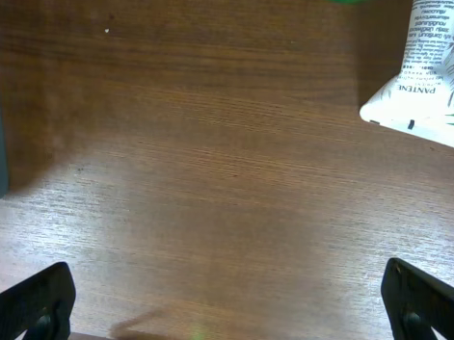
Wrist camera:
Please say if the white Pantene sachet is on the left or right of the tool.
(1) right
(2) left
1
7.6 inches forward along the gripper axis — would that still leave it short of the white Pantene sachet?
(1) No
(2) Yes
1
